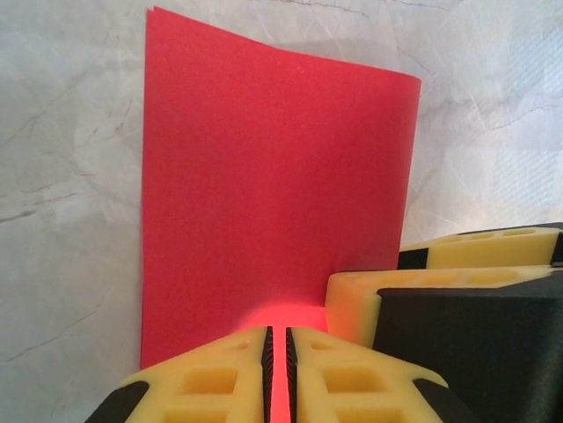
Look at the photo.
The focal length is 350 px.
Q1. Note to self: check how much farther the red sheet seen at (264, 176) is from the camera than the point at (470, 380).
A1. about 30 millimeters

Q2. Note to self: check how much farther the point at (326, 49) is from the camera than the point at (208, 105).
A2. about 20 millimeters

Q3. Note to self: check how much farther the point at (489, 92) is from the camera than the point at (318, 186).
A3. about 67 millimeters

